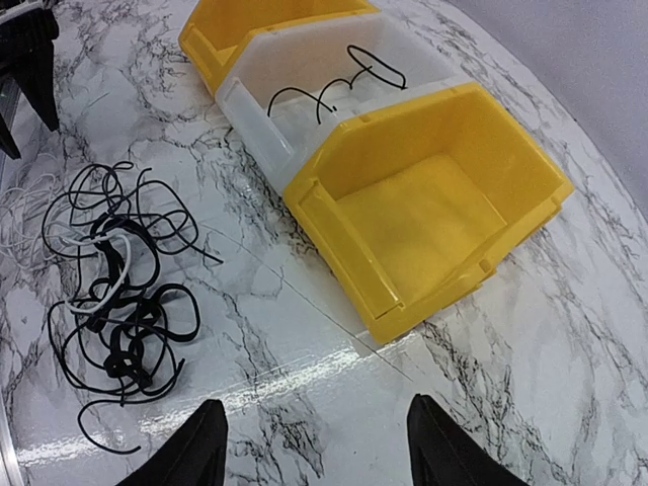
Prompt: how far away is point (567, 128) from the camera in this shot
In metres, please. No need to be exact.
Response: 0.37

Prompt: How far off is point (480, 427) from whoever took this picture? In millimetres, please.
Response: 202

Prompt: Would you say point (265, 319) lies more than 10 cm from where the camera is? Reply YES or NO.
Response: YES.

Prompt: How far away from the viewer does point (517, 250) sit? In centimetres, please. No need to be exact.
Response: 27

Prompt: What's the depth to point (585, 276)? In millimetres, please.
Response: 267

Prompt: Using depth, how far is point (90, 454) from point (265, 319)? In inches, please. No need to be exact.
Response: 6

